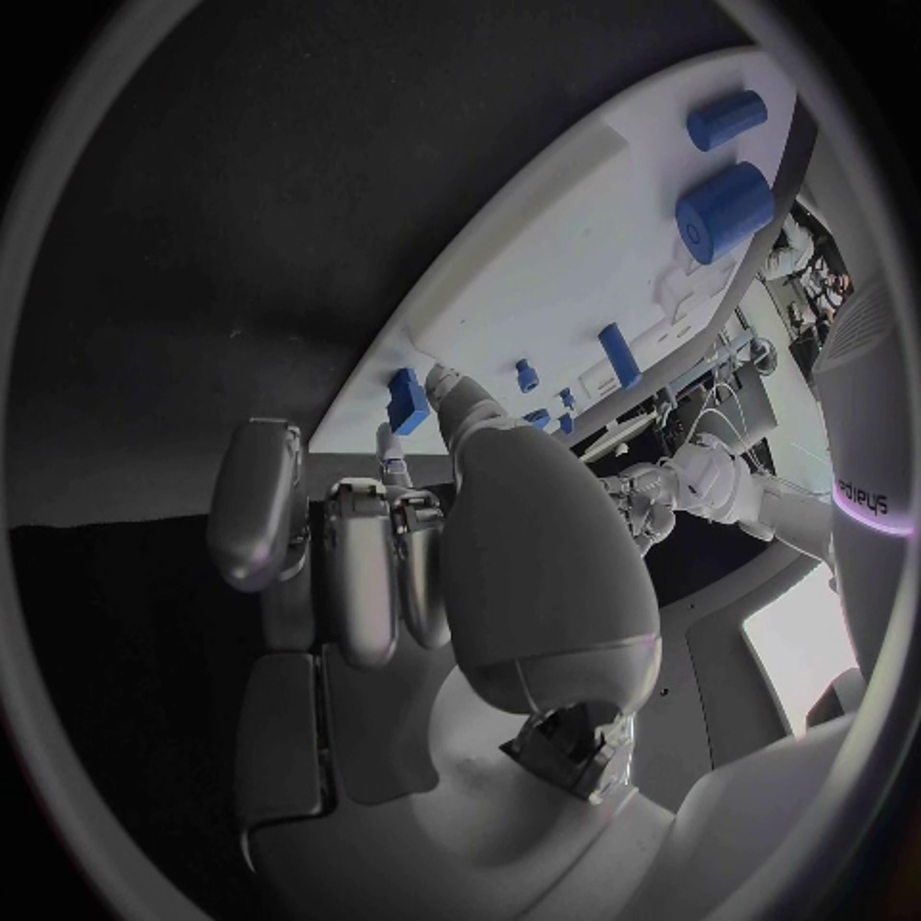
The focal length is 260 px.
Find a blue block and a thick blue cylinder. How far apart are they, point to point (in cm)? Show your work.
Blue block: pixel (407, 407), depth ≈ 13.4 cm
Thick blue cylinder: pixel (622, 359), depth ≈ 15.0 cm
Offset across the image ≈ 14.3 cm
Depth offset = 15.0 − 13.4 = 1.6 cm
Straight-line distance = √(offset across the image² + depth offset²) = √(14.3² + 1.6²) = 14.4 cm
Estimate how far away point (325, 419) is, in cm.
15.4
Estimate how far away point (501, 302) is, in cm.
10.4
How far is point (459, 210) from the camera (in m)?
0.083
